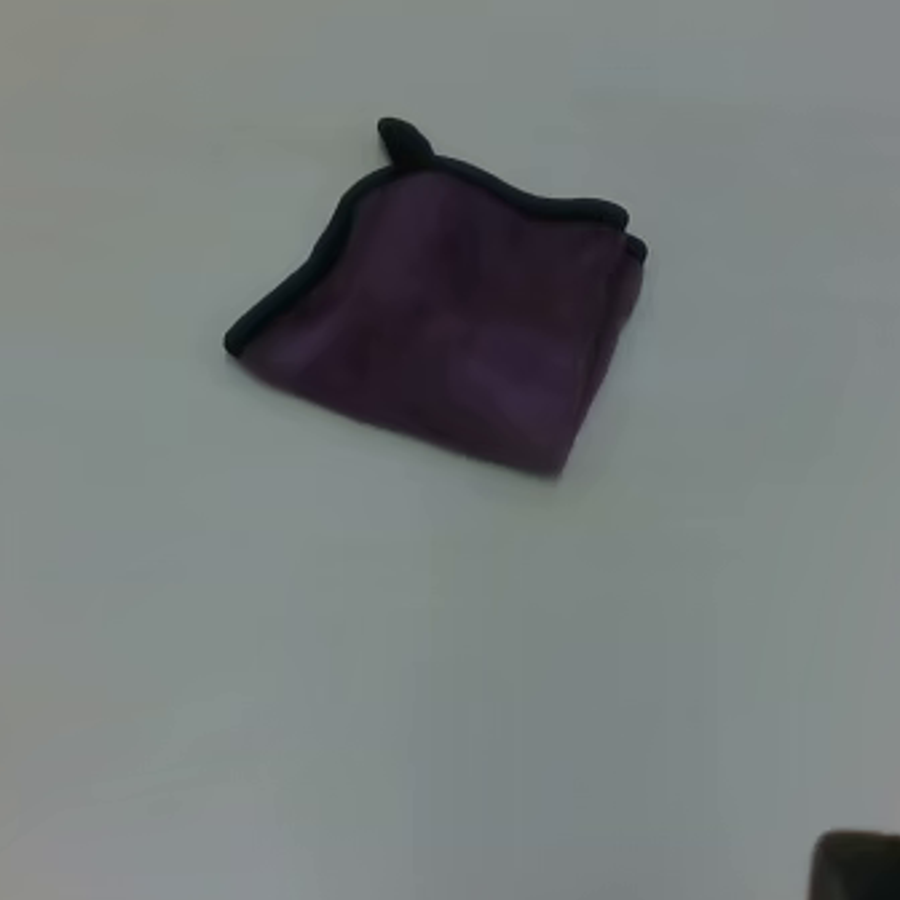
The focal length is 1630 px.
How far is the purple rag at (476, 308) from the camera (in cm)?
60.4
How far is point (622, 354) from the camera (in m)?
0.595
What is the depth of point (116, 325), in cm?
59.4
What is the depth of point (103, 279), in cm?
60.5
